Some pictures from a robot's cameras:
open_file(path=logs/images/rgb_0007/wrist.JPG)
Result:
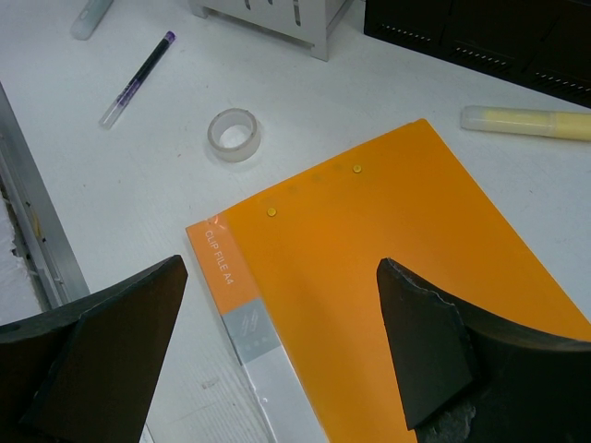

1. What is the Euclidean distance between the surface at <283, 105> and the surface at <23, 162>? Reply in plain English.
It's about 0.296 m.
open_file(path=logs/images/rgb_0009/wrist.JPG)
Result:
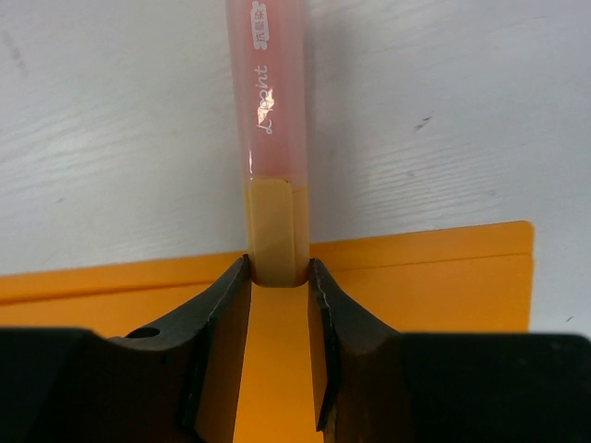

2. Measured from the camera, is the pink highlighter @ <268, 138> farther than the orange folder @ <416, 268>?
No
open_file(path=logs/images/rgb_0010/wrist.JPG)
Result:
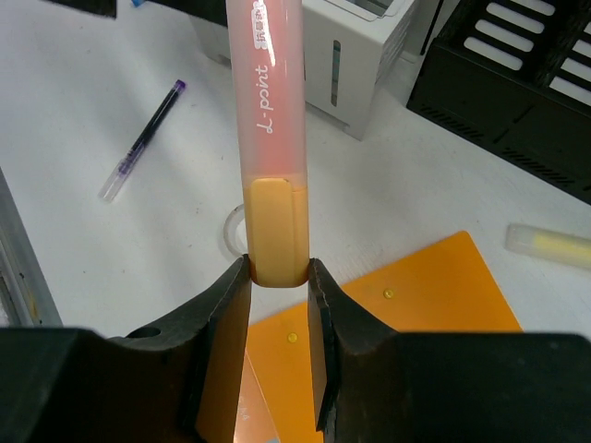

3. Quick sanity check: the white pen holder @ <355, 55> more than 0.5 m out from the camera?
No
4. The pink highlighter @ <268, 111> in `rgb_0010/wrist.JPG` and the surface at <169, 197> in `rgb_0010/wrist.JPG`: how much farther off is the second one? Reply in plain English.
0.226 m more distance.
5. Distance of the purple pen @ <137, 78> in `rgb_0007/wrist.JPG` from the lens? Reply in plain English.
About 0.405 m.
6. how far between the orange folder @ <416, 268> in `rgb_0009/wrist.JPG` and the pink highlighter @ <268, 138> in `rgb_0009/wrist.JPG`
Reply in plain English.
Close to 0.088 m.
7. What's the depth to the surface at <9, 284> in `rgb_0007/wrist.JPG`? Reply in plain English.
About 0.333 m from the camera.
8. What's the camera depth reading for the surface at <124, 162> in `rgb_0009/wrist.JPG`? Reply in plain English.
I'd say 0.157 m.
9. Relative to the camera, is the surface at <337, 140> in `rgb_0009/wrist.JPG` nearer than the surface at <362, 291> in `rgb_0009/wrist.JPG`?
Yes
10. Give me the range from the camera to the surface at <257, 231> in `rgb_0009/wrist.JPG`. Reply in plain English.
0.131 m.
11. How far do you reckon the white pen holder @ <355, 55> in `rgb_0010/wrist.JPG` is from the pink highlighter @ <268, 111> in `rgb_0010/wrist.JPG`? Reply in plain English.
Approximately 0.153 m.
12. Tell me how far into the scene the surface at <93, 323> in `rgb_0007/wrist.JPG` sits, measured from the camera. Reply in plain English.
Roughly 0.084 m.
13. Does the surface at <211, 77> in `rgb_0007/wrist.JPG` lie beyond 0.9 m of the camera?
No
